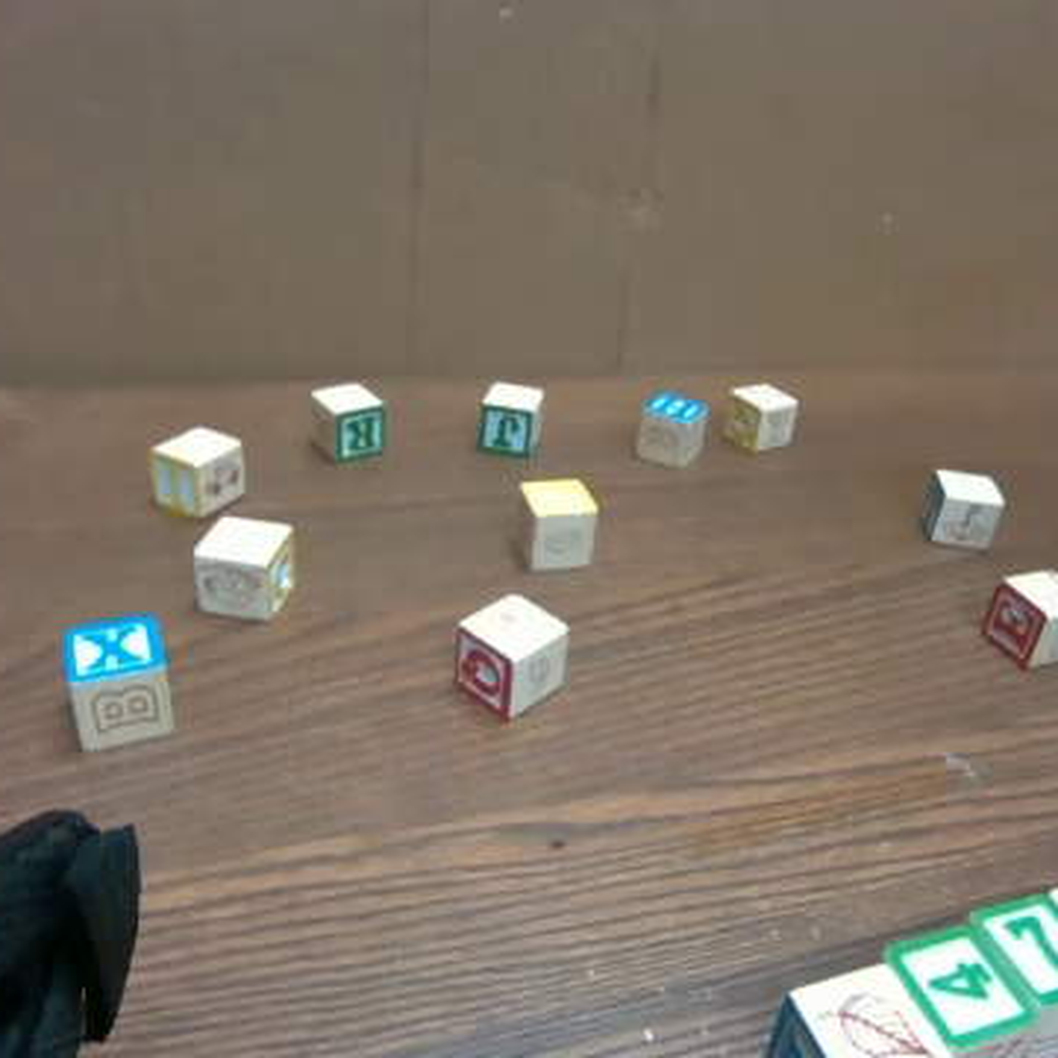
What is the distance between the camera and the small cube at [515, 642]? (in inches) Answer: 13.8 in.
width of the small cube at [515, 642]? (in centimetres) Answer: 4.4 cm.
